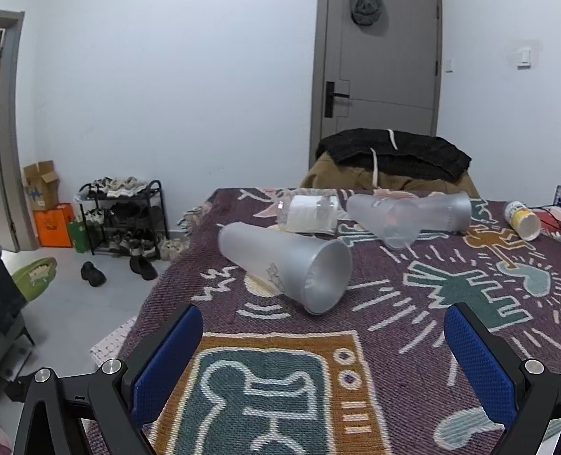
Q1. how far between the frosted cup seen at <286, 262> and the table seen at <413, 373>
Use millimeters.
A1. 171 millimeters

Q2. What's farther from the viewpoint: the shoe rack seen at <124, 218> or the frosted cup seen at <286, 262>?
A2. the shoe rack

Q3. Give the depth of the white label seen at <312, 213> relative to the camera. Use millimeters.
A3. Its depth is about 487 millimeters.

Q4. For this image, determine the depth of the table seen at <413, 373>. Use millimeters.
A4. Around 225 millimeters.

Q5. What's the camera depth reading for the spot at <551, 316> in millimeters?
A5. 245 millimeters from the camera.

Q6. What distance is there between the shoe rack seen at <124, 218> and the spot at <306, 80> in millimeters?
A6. Approximately 1486 millimeters.

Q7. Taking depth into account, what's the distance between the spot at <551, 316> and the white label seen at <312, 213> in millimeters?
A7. Around 414 millimeters, point to point.

